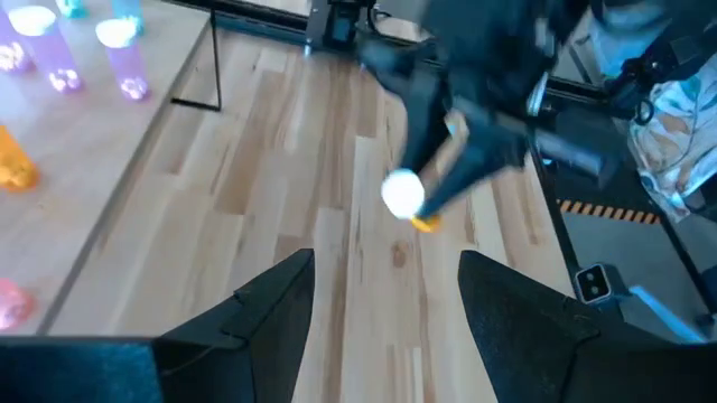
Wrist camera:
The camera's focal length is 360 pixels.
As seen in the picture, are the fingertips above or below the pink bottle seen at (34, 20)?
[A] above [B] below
B

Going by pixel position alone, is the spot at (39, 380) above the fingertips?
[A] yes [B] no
B

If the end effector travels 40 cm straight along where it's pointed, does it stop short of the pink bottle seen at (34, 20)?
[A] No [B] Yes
A

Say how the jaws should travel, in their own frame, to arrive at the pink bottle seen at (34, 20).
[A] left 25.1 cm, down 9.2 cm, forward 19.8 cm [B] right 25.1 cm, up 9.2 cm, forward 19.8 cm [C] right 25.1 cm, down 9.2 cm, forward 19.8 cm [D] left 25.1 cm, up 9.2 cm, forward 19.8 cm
D

